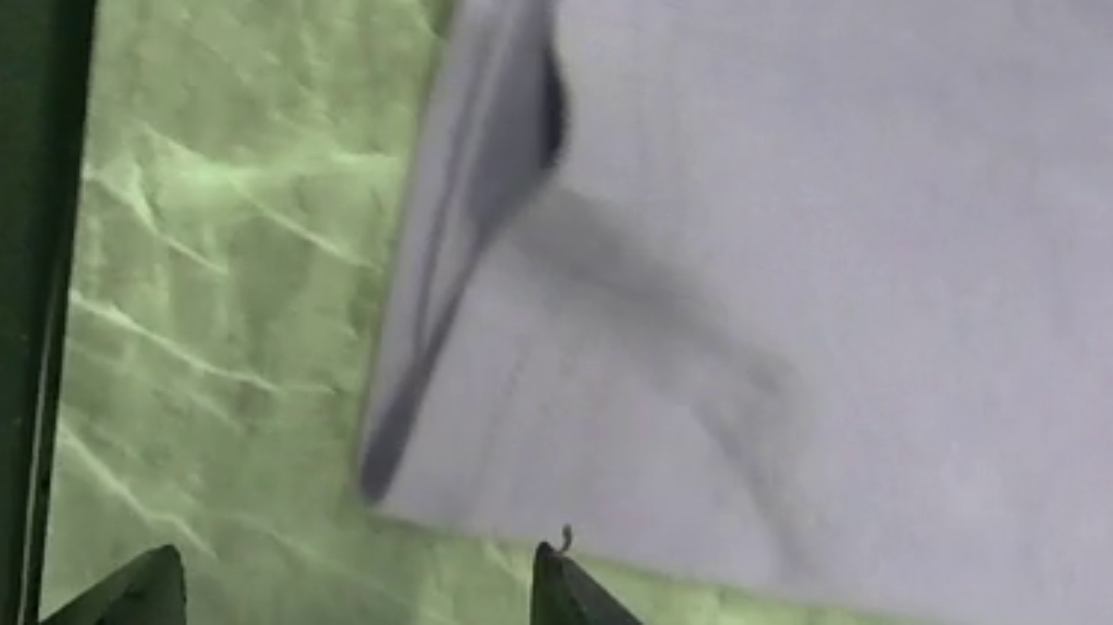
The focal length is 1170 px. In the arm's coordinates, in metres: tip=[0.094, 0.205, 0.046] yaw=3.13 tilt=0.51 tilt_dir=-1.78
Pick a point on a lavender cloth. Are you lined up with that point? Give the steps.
Lavender cloth: at (859, 256)
Where the gripper would land: (336, 463)
Offset right in the image ≈ 0.082 m
Offset up in the image ≈ 0.030 m
Image right, in the arm's axes = (cos(yaw), sin(yaw)) = (cos(3.13), sin(3.13)) = (-1.000, 0.012)
Image up, in the arm's axes = (-sin(yaw), cos(yaw)) = (-0.012, -1.000)
Move = offset right × image right + offset up × image up = 0.082 × (-1.000, 0.012) + 0.030 × (-0.012, -1.000) = (-0.082, -0.029) m
Goal = tip + move = (0.094, 0.205) + (-0.082, -0.029) = (0.012, 0.176) m
Length of the move = √((-0.082)² + (-0.029)²) = 0.087 m
Lined up (within 0.02 m)? 0.087 ≥ 0.02, so no
